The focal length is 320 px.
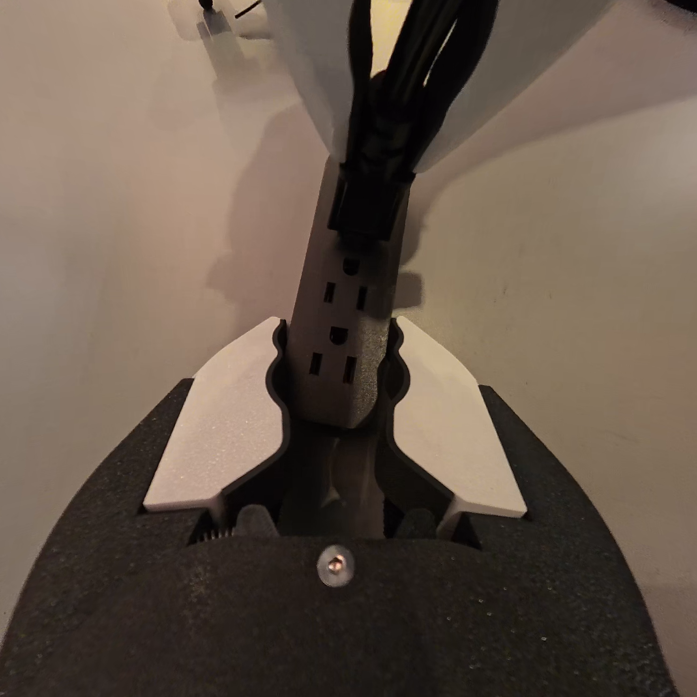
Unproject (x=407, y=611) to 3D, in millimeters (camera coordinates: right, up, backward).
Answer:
(8, -37, -46)

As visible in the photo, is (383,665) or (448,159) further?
(448,159)

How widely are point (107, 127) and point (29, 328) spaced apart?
11.1cm

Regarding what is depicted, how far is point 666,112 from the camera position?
0.179m

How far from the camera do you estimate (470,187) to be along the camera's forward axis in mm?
165

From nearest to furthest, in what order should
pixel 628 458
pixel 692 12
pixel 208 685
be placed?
pixel 208 685, pixel 628 458, pixel 692 12

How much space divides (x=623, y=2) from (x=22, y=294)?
0.371 meters

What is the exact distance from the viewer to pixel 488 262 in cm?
15.7

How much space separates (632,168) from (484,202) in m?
0.084

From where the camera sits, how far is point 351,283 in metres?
0.127

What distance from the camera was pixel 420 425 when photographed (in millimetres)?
80

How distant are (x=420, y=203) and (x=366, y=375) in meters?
0.098

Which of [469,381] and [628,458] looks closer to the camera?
[469,381]

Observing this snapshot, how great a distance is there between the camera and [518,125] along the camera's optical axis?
173 millimetres

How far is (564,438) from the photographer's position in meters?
0.142

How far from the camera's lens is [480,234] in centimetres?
16.0

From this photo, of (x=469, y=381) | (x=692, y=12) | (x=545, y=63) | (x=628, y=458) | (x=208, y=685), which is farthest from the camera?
(x=692, y=12)

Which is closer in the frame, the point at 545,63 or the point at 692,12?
the point at 545,63

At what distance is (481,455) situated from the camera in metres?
0.073

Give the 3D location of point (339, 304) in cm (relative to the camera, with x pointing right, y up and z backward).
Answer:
(-0.3, 1.8, -12.5)

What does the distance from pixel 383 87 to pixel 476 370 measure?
0.114m

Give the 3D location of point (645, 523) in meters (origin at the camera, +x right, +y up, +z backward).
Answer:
(0.123, -0.072, -0.136)

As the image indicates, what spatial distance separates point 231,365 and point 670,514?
0.186 meters
